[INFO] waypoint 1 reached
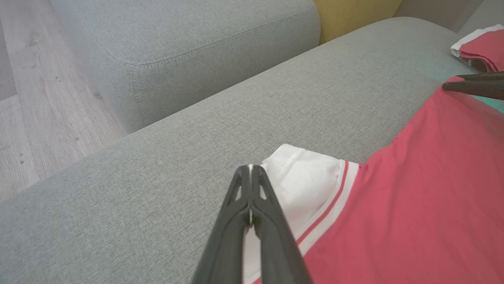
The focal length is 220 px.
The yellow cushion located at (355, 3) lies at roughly 57.5 cm from the camera.
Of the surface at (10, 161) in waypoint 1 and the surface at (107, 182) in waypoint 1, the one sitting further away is the surface at (10, 161) in waypoint 1.
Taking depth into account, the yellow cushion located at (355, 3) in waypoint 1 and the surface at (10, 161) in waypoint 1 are 107.7 cm apart.
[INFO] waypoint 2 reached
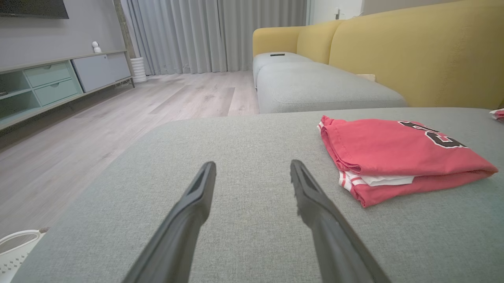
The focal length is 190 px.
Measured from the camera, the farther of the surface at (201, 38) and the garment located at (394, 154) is the surface at (201, 38).
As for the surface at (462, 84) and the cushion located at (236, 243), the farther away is the surface at (462, 84).
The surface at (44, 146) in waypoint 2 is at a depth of 124.9 cm.
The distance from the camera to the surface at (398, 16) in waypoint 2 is 86.7 cm.
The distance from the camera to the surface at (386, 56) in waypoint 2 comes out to 91.1 cm.
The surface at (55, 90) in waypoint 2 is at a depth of 157.0 cm.
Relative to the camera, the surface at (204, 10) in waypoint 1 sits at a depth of 44.8 cm.
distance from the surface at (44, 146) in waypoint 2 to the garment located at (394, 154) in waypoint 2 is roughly 189.7 cm
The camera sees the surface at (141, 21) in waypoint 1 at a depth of 40.8 cm.
